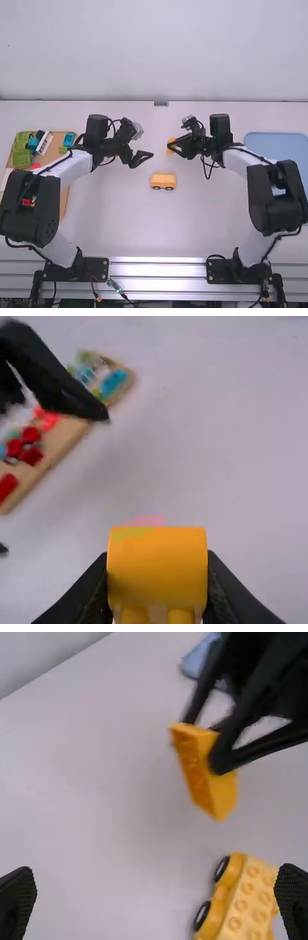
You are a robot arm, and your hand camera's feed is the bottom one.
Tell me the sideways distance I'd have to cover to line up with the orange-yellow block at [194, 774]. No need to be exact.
Right 2 cm
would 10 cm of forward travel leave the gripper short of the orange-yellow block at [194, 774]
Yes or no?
No
